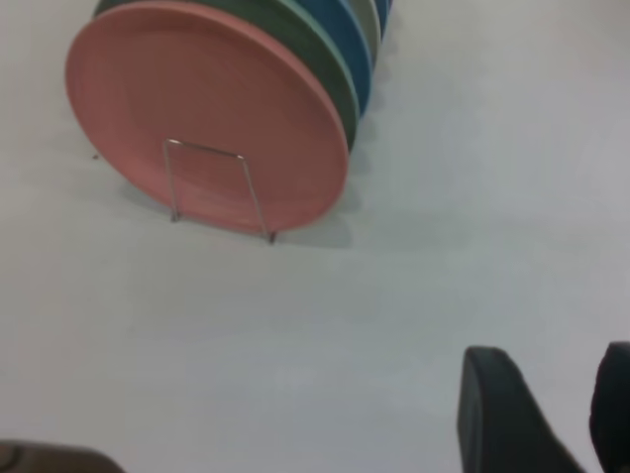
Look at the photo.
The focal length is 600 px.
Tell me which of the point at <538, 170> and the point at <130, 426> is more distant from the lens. The more distant is the point at <538, 170>.
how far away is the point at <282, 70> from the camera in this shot About 14 inches from the camera.
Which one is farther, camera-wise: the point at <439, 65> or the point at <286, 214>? The point at <439, 65> is further away.
